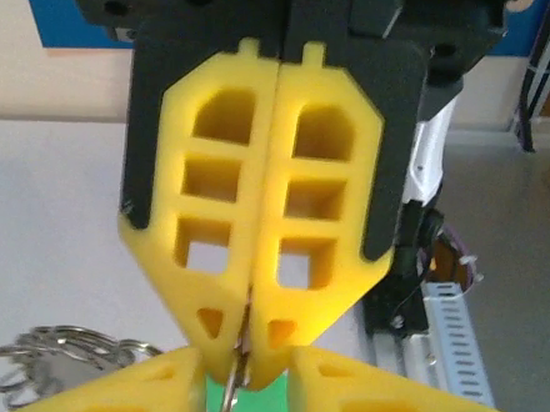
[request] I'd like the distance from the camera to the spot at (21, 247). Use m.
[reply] Approximately 0.637m.
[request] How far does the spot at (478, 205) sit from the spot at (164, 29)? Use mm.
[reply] Approximately 700mm.
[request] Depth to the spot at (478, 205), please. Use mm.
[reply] Approximately 715mm.
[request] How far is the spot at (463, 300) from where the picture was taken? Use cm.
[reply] Approximately 60.0cm.
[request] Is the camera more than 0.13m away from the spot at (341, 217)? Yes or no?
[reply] No.
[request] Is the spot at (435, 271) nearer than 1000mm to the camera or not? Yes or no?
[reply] Yes.
